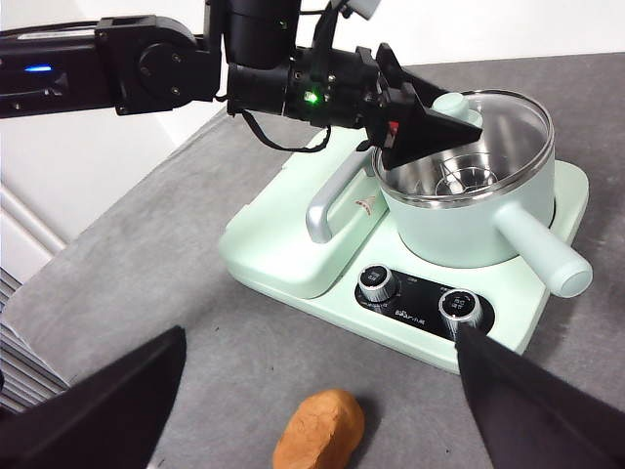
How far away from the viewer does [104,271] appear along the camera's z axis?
0.741m

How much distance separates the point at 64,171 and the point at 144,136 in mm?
281

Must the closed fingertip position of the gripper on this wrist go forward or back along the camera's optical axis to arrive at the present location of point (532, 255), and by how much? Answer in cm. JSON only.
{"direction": "forward", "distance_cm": 19.8}

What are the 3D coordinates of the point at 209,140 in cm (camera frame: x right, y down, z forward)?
(-24.1, -20.2, 95.9)

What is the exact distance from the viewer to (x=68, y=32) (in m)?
0.290

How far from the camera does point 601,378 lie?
14.07 inches

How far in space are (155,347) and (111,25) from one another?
0.269 meters

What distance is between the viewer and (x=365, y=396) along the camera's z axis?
16.56 inches

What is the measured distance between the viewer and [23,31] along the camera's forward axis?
0.292m

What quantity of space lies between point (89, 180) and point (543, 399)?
1.612 meters

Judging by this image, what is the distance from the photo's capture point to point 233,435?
0.443 metres

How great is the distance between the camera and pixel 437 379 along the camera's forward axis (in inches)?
15.98

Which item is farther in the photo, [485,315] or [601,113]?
[601,113]

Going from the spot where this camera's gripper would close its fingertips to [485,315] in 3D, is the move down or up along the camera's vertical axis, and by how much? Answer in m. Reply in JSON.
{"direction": "down", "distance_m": 0.039}

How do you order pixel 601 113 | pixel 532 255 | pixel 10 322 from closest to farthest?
pixel 532 255 < pixel 601 113 < pixel 10 322

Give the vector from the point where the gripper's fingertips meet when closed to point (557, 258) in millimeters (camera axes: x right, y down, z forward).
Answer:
(163, -12, 183)

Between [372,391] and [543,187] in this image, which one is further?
[372,391]

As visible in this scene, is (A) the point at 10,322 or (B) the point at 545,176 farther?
(A) the point at 10,322

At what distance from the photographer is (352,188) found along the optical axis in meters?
0.486

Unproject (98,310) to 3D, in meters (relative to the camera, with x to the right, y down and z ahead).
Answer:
(-0.337, 0.117, 0.671)

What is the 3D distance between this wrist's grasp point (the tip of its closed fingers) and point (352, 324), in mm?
310

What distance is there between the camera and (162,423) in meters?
0.109

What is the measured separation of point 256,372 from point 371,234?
19.9 cm

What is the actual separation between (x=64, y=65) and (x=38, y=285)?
632mm

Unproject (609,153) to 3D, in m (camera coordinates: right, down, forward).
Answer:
(0.339, -0.093, 0.518)

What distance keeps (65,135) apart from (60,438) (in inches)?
60.59

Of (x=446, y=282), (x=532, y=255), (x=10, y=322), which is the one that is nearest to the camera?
(x=532, y=255)
